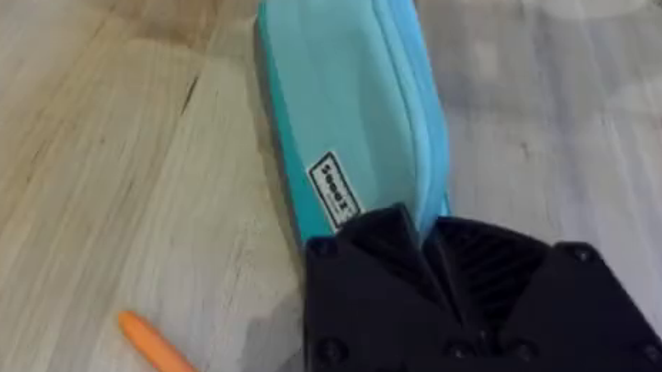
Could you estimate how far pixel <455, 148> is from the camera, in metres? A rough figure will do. about 0.33 m
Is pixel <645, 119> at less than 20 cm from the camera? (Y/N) N
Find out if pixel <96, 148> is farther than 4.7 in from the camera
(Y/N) Y
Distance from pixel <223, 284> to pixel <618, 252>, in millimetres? about 228 mm
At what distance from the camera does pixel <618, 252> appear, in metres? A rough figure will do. about 0.31 m
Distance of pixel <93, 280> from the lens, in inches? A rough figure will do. about 9 in
